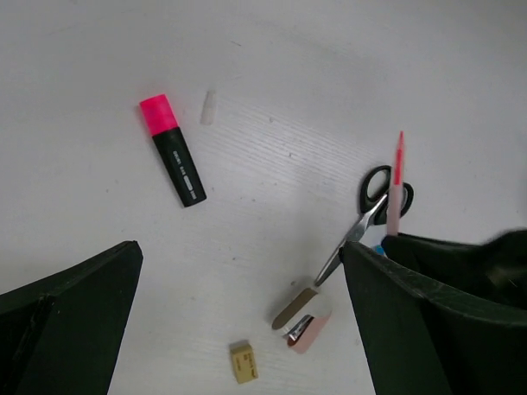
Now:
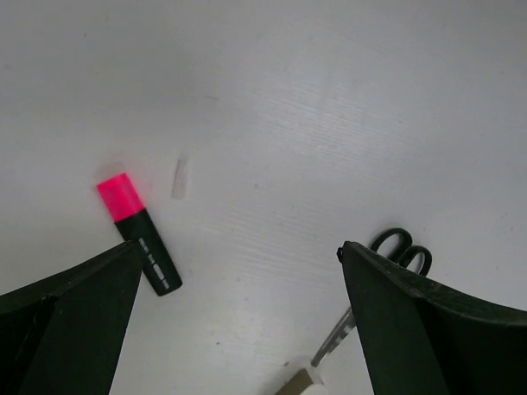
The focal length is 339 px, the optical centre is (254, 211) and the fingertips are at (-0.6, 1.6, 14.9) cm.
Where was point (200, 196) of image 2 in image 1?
[224, 124]
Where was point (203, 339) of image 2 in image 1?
[221, 254]
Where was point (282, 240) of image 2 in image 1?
[291, 169]
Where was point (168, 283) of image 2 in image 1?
[195, 195]
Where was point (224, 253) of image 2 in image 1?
[242, 176]
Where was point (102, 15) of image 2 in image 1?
out of view
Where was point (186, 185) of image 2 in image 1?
[213, 113]
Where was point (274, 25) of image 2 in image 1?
out of view
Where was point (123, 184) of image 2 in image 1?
[162, 103]
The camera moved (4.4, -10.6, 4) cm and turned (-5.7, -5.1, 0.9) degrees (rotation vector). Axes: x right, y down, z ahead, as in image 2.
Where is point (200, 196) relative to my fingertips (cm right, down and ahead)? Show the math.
Same point in image 1: (224, 124)
Lens distortion: small
With the camera's turn undone = (224, 124) rotated by (5.7, 5.1, -0.9) degrees = (252, 88)
Shift in y = 88 - 196 = -108 px
Pixels from centre = 88 - 211 = -123 px
Depth = (focal length · move down - pixels from centre · move ahead) / shift = (339 · (-10.6) - (-123) · 4) / (-108) = (-3593.4 - (-492)) / (-108) = -3101.4 / (-108) = 28.7 cm
Right of the camera = (x - centre x) · depth / focal length = (200 - 254) · 28.7 / 339 = -4.6 cm
Down from the camera = (y - centre y) · depth / focal length = (196 - 211) · 28.7 / 339 = -1.3 cm
From the fingertips = (right, down, depth) - fingertips = (-4.6, -1.3, 28.7) - (-0.6, 1.6, 14.9) = (-4.0, -2.9, 13.8) cm
Between the fingers? no
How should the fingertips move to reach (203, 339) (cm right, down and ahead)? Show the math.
Same point in image 1: (221, 254)
Lens distortion: small
With the camera's turn undone = (221, 254) rotated by (5.7, 5.1, -0.9) degrees = (252, 220)
Shift in y = 220 - 339 = -119 px
Pixels from centre = 220 - 211 = 9 px
Depth = (focal length · move down - pixels from centre · move ahead) / shift = (339 · (-10.6) - 9 · 4) / (-119) = (-3593.4 - 36) / (-119) = -3629.4 / (-119) = 30.5 cm
Right of the camera = (x - centre x) · depth / focal length = (203 - 254) · 30.5 / 339 = -4.6 cm
Down from the camera = (y - centre y) · depth / focal length = (339 - 211) · 30.5 / 339 = 11.5 cm
From the fingertips = (right, down, depth) - fingertips = (-4.6, 11.5, 30.5) - (-0.6, 1.6, 14.9) = (-4.0, 9.9, 15.6) cm
Between the fingers? no
